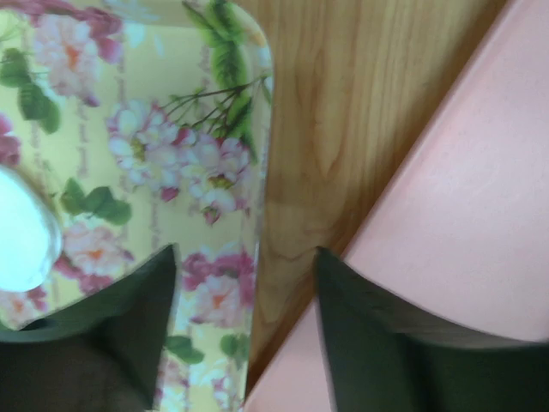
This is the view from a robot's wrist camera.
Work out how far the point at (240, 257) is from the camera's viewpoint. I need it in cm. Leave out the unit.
17.3
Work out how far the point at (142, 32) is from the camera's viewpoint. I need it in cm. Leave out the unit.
14.0
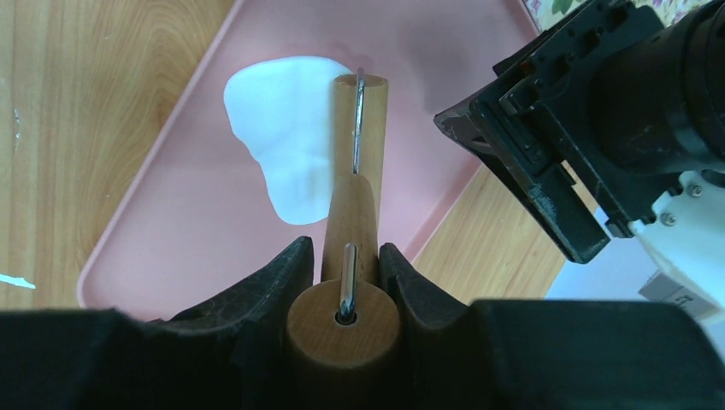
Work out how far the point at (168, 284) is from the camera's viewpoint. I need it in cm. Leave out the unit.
22.5
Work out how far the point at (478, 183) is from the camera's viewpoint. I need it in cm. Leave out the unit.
33.8
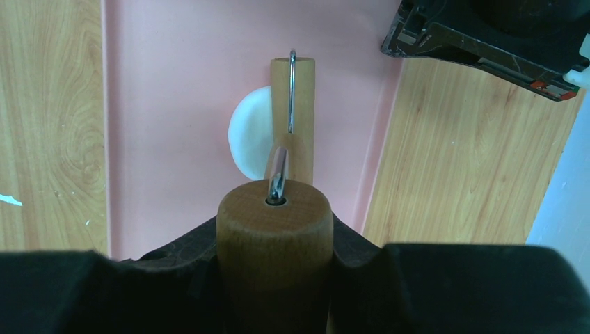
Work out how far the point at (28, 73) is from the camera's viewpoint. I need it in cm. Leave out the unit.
17.8
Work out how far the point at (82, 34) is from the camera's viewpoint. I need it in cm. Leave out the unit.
18.1
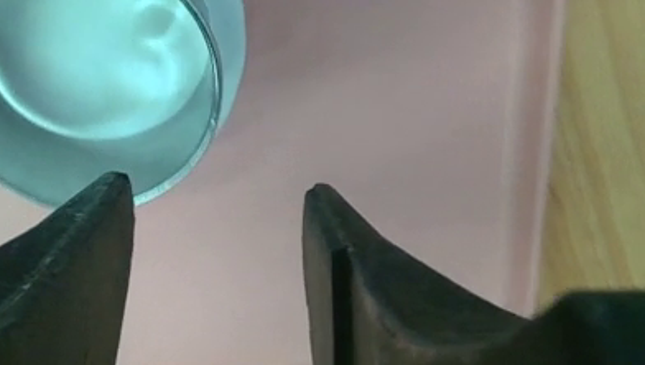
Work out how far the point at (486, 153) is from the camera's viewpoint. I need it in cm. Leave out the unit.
23.9
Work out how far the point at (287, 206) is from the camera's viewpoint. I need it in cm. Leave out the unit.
23.6
